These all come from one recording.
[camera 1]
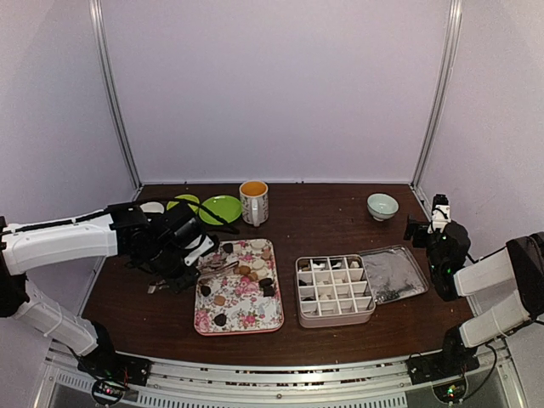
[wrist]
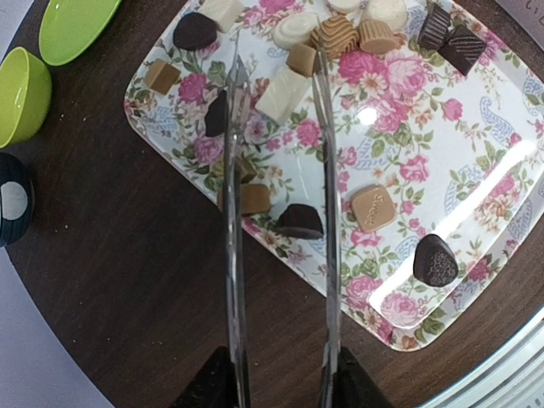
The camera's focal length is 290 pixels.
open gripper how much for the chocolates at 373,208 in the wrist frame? 26 millimeters
